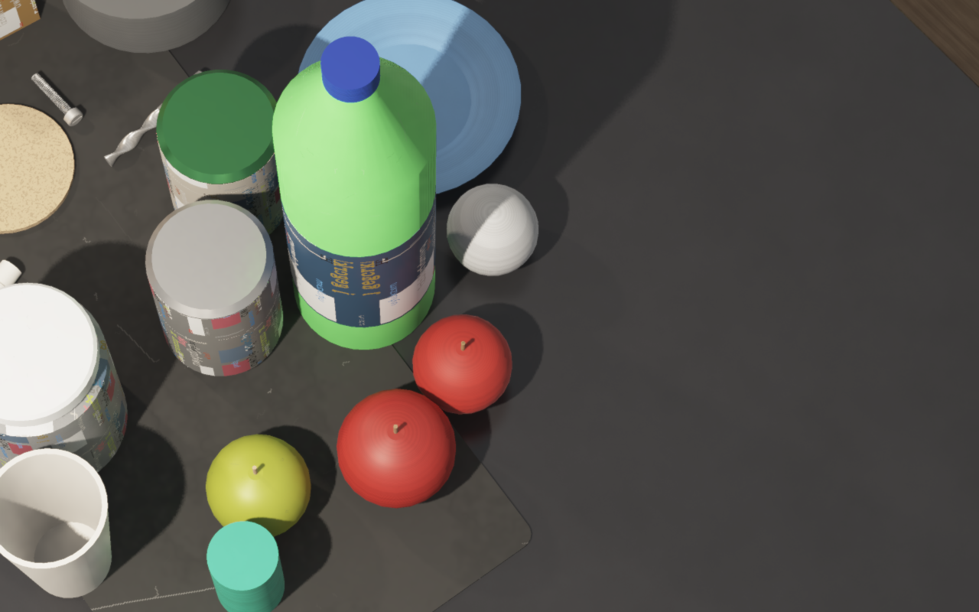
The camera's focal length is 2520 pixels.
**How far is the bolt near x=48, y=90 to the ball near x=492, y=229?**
That's roughly 0.31 m.

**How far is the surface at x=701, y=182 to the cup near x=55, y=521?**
That's roughly 0.45 m.

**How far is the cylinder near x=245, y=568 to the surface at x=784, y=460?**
That's roughly 0.34 m.

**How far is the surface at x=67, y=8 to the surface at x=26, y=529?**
That's roughly 0.35 m.

